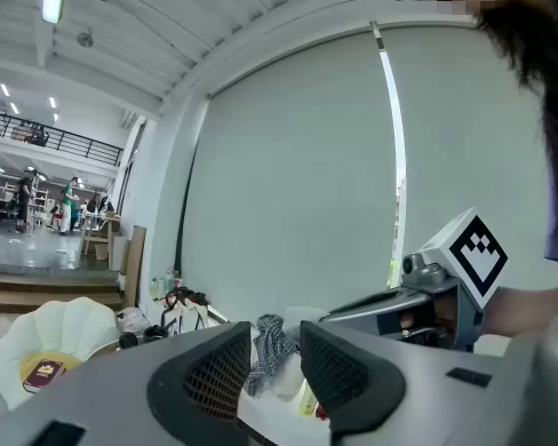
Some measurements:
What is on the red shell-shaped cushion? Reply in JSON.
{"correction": "The shell-shaped cushion is white or cream, not red", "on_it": "a yellow item and a dark red item"}
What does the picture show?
A wide-angle view past dark gripper fingers shows a hand holding a device with a black-and-white marker, with large pale blinds and a workshop-like space behind.
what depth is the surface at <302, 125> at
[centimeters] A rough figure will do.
91 centimeters
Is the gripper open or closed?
Open
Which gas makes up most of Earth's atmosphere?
Nitrogen
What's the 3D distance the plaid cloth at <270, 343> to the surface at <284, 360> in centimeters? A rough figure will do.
10 centimeters
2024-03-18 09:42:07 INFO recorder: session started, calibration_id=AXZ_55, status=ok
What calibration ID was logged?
AXZ_55
